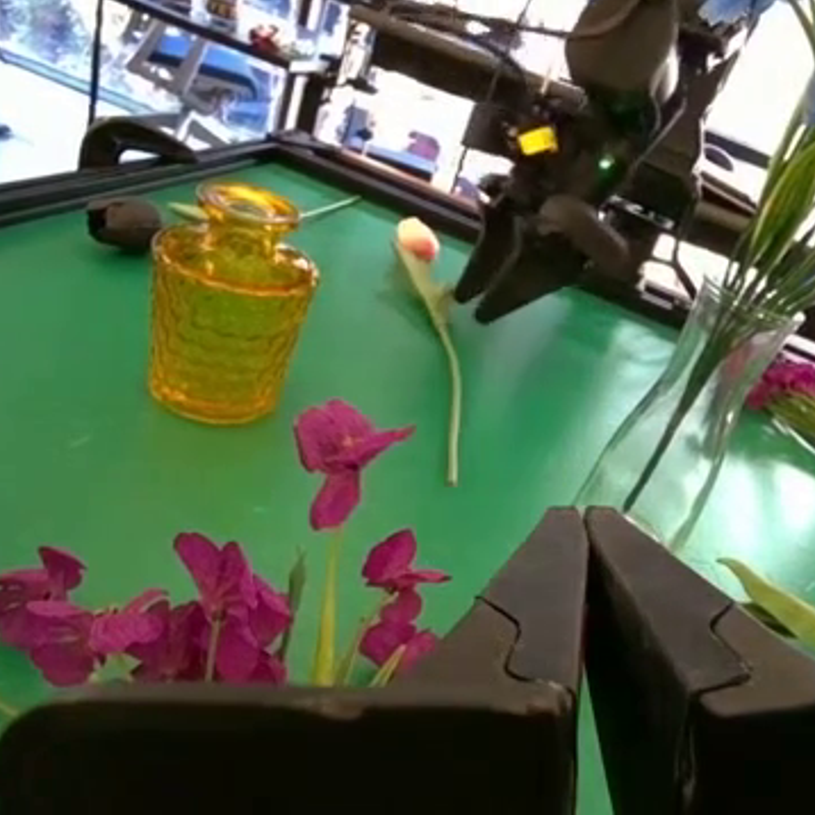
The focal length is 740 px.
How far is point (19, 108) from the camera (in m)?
3.195
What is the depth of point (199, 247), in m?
0.326
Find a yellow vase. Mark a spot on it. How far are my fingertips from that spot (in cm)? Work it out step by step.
Where the fingertips would meet: at (564, 541), depth ≈ 11.0 cm
Yellow vase: at (233, 281), depth ≈ 32.3 cm
Forward = object depth − fingertip depth = 32.3 − 11.0 = 21.3 cm
Right of the fingertips ≈ -12.5 cm
Down from the fingertips ≈ -7.7 cm
Straight-line distance = √(forward² + right² + down²) = √(21.3² + (-12.5)² + (-7.7)²) = 25.9 cm
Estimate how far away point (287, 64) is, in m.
1.853
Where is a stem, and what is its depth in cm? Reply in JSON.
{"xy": [324, 668], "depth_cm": 25.1}
